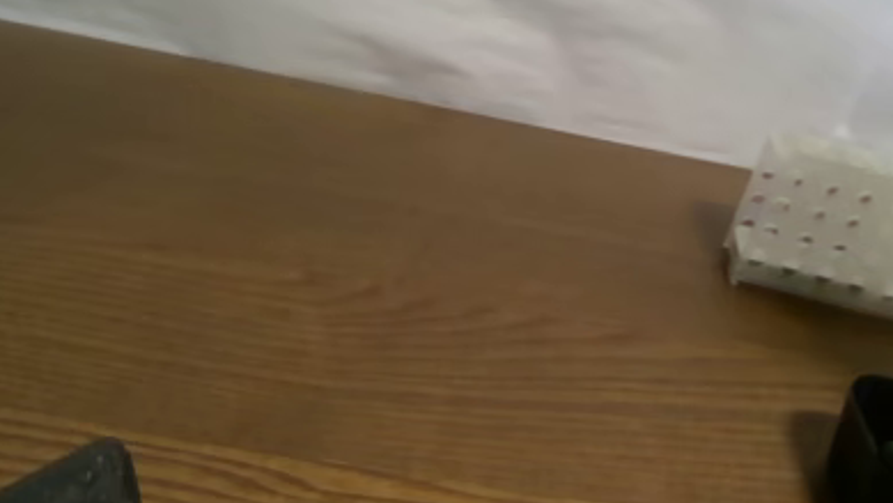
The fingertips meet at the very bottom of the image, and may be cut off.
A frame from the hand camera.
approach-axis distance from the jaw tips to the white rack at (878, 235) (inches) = 13.9
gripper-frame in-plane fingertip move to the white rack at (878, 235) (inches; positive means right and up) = (8.6, -5.7)
